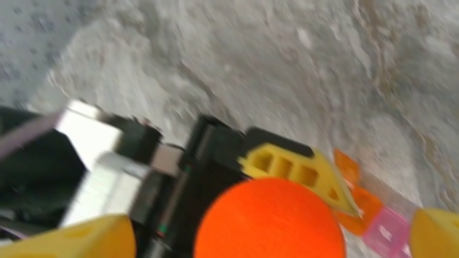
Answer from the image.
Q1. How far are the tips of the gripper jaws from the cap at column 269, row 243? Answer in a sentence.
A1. That's about 27 millimetres.

